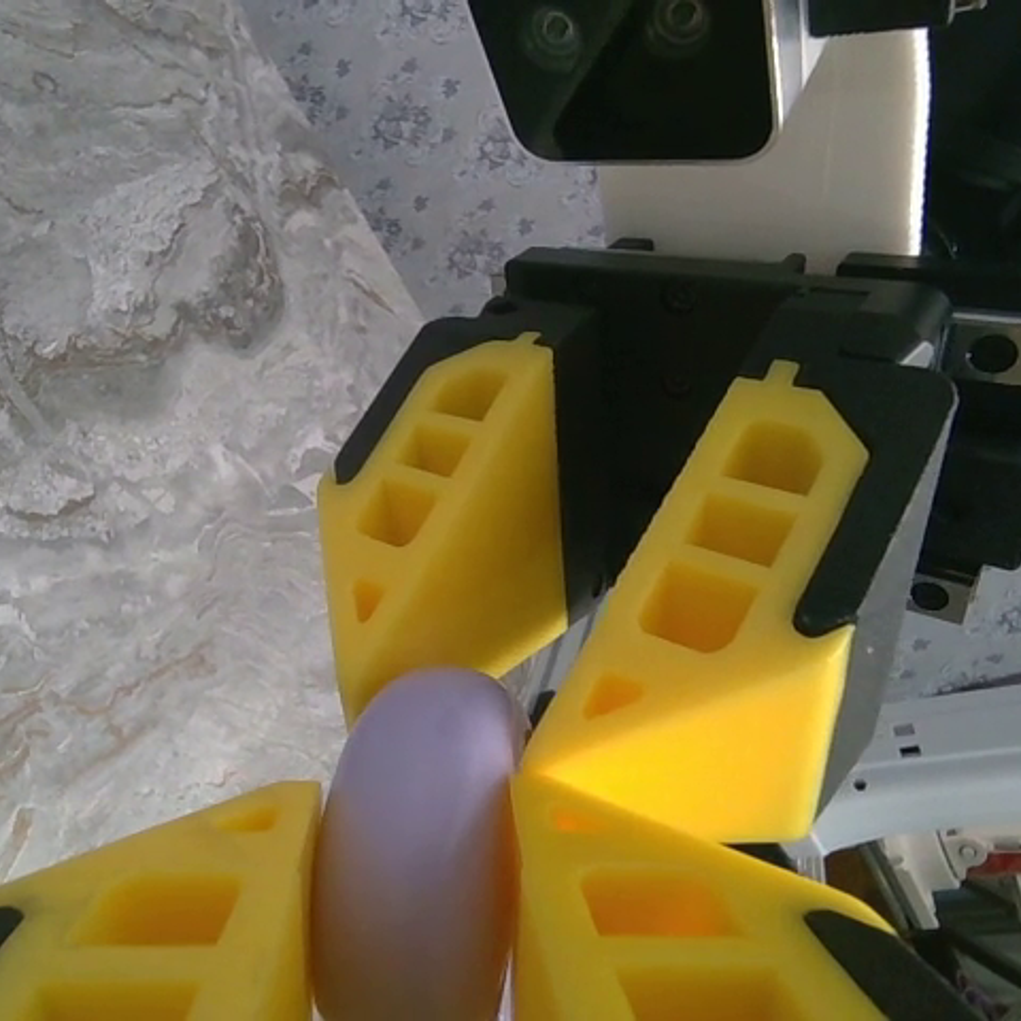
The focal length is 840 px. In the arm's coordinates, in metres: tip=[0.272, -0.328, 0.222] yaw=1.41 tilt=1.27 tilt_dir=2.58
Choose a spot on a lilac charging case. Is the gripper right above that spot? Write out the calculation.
Lilac charging case: at (420, 851)
Spot straight below the gripper: (409, 825)
Error right in the image ≈ -0.008 m
Error up in the image ≈ -0.006 m
Image right, in the arm's axes = (cos(yaw), sin(yaw)) = (cos(1.41), sin(1.41)) = (0.160, 0.987)
Image up, in the arm's axes = (-sin(yaw), cos(yaw)) = (-0.987, 0.160)
Move = error right · image right + error up · image up = -0.008 · (0.160, 0.987) + (-0.006) · (-0.987, 0.160) = (0.005, -0.009) m
Goal = tip + move = (0.272, -0.328) + (0.005, -0.009) = (0.277, -0.337) m
Distance to move = √(0.005² + (-0.009)²) = 0.010 m
Lined up (within 0.02 m)? 0.010 < 0.02, so yes
